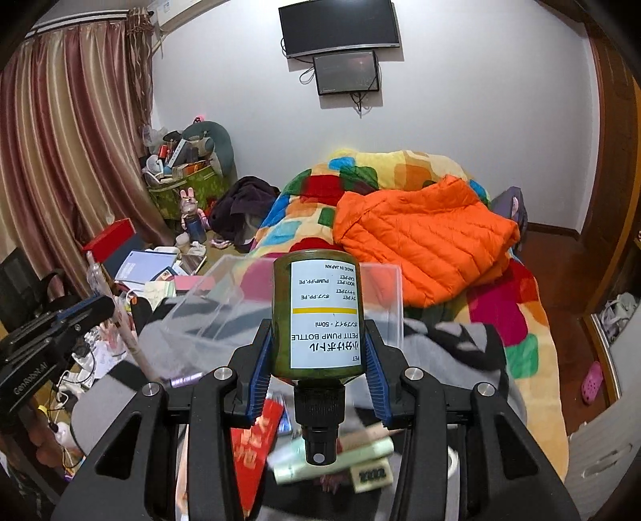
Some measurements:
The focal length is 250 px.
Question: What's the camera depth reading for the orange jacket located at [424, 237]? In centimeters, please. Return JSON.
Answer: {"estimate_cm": 49.6}

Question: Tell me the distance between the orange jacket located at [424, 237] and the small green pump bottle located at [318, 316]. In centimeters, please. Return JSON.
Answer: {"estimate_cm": 47.6}

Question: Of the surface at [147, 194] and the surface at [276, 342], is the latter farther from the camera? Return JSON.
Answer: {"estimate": false}

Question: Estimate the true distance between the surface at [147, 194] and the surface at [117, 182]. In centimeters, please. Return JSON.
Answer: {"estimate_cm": 29.4}

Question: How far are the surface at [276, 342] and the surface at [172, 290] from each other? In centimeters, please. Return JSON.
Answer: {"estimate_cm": 80.8}

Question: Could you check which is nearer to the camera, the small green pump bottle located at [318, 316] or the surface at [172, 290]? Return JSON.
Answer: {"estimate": "small green pump bottle located at [318, 316]"}

